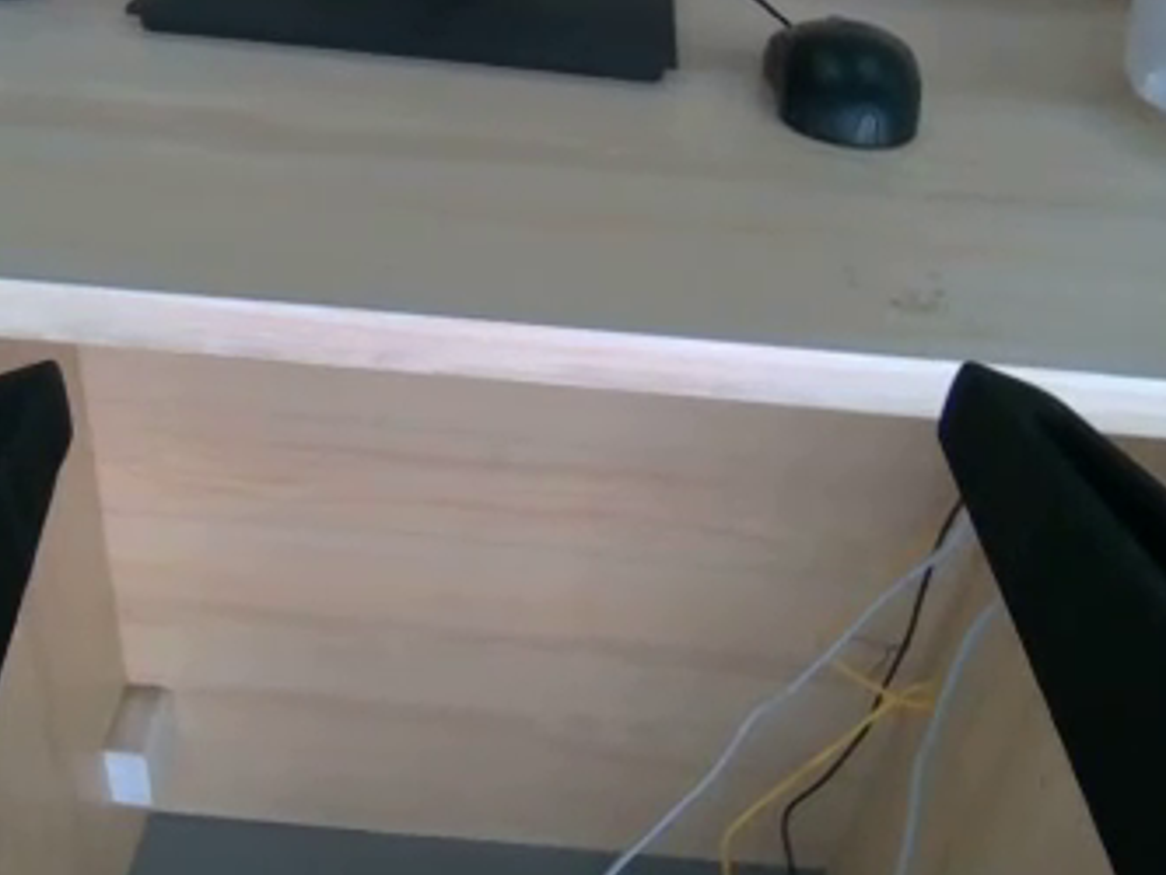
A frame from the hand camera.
the mouse at x=838, y=61 distance from viewpoint:
40.9 centimeters
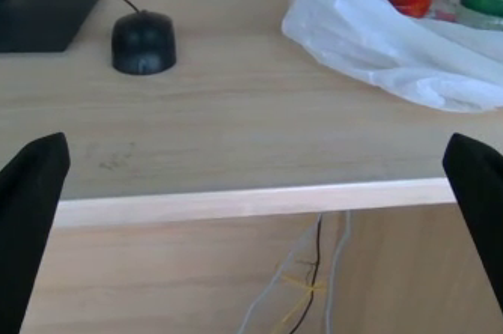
the mouse at x=142, y=38 distance from viewpoint:
37.0 centimeters
